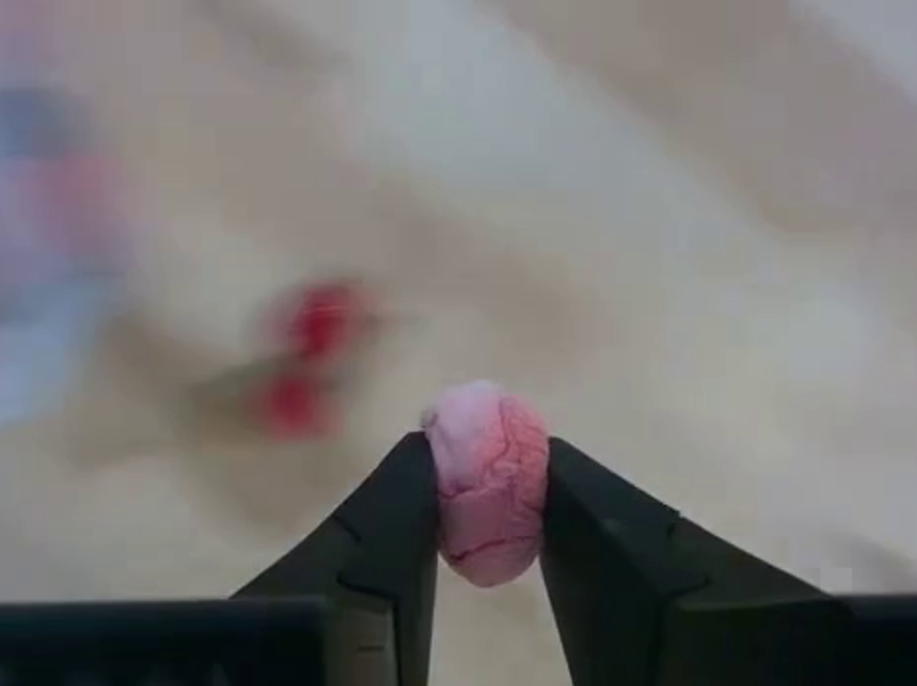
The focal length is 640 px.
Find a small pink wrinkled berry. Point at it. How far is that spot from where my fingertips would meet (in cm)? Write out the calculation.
Where the fingertips would meet: pixel (501, 465), depth ≈ 10.9 cm
Small pink wrinkled berry: pixel (488, 476), depth ≈ 9.0 cm
Forward = object depth − fingertip depth = 9.0 − 10.9 = -1.9 cm
Right of the fingertips ≈ -0.4 cm
Down from the fingertips ≈ -0.2 cm
Straight-line distance = √(forward² + right² + down²) = √((-1.9)² + (-0.4)² + (-0.2)²) = 2.0 cm
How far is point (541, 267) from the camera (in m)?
0.17
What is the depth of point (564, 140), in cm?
16.1
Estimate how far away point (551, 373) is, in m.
0.18
